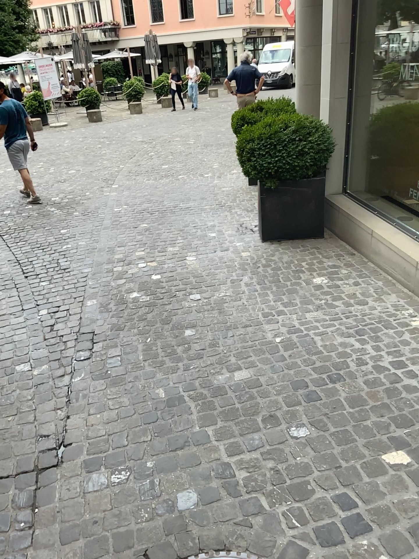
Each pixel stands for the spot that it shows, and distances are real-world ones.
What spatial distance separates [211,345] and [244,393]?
0.54 m

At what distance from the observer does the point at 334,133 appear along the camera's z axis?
4.48 m

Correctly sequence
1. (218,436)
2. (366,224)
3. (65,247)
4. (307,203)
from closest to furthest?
(218,436), (366,224), (307,203), (65,247)

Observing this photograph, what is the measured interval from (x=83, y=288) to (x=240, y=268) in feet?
4.40

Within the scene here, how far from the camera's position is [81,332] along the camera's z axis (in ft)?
10.6

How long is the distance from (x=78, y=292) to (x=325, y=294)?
1.98m

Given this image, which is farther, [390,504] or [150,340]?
[150,340]

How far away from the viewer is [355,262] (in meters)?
3.92

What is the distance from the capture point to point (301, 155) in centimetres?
414

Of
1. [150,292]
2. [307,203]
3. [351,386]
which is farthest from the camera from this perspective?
[307,203]

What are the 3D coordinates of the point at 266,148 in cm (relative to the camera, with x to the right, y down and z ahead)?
(51, -111, 416)

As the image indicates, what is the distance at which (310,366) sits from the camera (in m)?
2.60

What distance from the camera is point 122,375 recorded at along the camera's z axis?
2.71m

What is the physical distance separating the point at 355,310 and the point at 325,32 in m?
2.62

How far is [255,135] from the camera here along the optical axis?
4.33 m

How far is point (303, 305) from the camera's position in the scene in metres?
3.26

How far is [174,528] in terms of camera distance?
5.75 ft

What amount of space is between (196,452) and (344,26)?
12.5 feet

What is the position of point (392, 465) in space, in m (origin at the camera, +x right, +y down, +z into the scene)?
(0.76, 0.79, 1.91)

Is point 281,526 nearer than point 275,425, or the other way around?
point 281,526

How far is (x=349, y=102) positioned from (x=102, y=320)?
3.06 metres

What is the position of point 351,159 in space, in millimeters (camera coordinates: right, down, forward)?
(1418, -1131, 4629)
